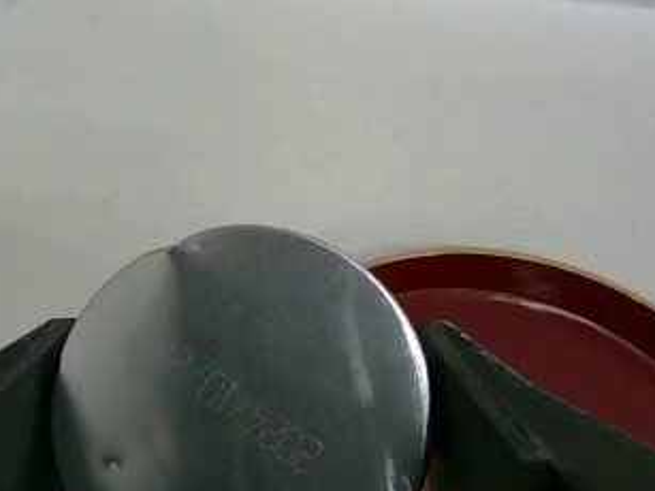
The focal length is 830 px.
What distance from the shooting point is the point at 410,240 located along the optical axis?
43.2cm

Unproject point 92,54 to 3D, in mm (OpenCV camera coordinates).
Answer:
(-130, -106, 453)

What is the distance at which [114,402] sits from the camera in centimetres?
11.6

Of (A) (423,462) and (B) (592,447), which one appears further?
(A) (423,462)

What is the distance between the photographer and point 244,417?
11.5 cm

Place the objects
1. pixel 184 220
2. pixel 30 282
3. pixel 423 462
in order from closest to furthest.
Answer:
pixel 423 462, pixel 30 282, pixel 184 220

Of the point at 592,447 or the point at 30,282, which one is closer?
the point at 592,447

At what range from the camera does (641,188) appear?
47.2cm

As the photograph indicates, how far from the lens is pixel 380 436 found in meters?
0.115

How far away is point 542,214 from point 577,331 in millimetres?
69

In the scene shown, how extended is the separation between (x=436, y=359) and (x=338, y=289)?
0.019 metres

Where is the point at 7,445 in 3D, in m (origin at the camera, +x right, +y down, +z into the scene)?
(-0.043, 0.027, 0.109)

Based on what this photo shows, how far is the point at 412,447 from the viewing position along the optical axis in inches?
4.51

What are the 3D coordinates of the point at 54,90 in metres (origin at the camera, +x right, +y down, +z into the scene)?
(-0.147, -0.083, 0.438)

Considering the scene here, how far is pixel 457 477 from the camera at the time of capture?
0.387ft

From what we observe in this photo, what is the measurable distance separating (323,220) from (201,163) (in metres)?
0.070

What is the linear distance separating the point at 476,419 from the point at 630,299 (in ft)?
1.074

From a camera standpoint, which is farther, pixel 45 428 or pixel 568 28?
pixel 568 28

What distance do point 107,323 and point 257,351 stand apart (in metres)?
0.023

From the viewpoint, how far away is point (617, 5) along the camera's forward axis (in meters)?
0.537

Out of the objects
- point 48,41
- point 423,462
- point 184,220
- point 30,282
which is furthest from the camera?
point 48,41

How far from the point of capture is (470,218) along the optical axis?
0.444 meters

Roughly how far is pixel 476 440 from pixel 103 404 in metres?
0.052
